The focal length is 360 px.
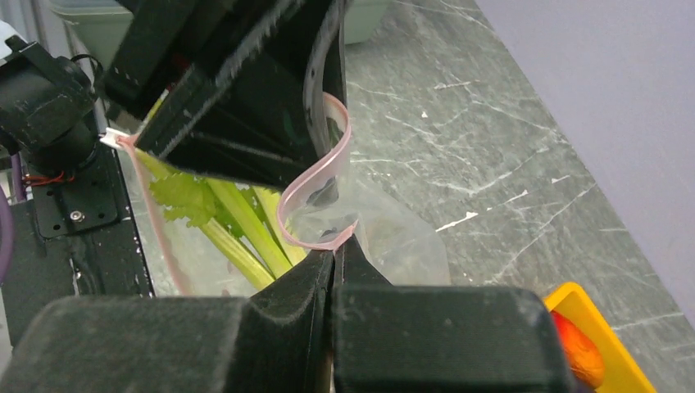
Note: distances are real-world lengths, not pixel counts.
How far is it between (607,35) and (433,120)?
0.988 feet

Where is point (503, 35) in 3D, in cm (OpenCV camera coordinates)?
(30.3, -32.3, 71.4)

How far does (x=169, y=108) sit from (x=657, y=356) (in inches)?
27.85

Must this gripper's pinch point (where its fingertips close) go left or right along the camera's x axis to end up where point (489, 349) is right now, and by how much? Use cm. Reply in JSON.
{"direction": "right", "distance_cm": 1.7}

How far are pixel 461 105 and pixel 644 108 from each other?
0.272 m

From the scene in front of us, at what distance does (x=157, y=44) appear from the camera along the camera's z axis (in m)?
0.097

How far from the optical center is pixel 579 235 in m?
0.571

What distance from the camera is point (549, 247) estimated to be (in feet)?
1.791

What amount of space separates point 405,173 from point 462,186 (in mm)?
95

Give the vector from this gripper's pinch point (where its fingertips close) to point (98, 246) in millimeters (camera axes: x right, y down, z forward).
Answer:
(-266, 36, 225)

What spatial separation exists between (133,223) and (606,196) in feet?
2.405

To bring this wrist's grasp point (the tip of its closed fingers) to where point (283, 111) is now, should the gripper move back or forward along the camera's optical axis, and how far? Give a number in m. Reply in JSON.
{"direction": "back", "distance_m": 0.027}

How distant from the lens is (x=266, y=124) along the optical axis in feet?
0.424

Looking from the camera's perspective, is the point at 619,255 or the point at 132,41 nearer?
the point at 132,41

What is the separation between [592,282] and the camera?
0.542 metres

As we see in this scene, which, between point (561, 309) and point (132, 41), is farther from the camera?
point (561, 309)

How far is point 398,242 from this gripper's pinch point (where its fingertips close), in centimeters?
33.8

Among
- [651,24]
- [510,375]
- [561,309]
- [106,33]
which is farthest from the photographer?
[651,24]

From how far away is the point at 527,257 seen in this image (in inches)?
20.73

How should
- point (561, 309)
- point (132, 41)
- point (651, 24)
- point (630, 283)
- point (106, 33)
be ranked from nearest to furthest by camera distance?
point (132, 41)
point (106, 33)
point (561, 309)
point (651, 24)
point (630, 283)

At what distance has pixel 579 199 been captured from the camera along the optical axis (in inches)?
23.76

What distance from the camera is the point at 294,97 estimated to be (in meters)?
0.116

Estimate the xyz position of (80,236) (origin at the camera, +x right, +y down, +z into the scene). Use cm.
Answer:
(-29.0, 4.4, 37.4)

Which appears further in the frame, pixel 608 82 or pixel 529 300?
pixel 608 82

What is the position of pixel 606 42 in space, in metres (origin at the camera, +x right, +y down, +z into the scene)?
(0.402, -0.243, 0.559)

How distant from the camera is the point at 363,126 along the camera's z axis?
53.6 cm

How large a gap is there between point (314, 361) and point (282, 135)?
0.293ft
